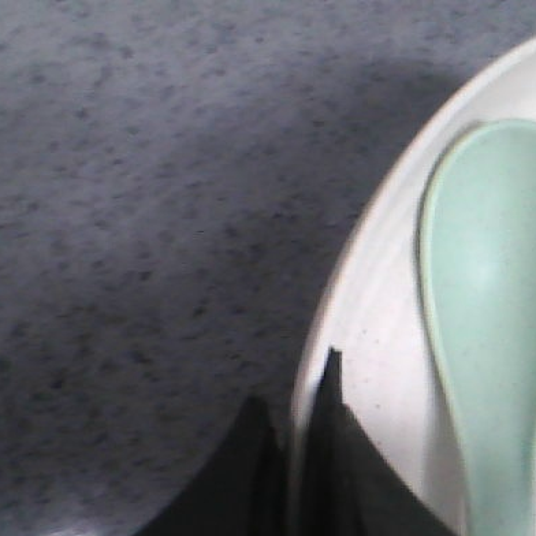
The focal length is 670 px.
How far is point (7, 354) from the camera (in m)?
0.188
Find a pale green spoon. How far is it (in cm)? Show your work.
Pixel: (503, 198)
Endpoints: (467, 509), (516, 120)
Apparent size = √((516 - 467)² + (509 - 120)²) = 392 px
True size ≈ 10.1 cm
Depth = focal length × true size / apparent size = 670 × 10.1 / 392 = 17.3 cm
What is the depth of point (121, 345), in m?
0.201
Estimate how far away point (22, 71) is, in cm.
19.9
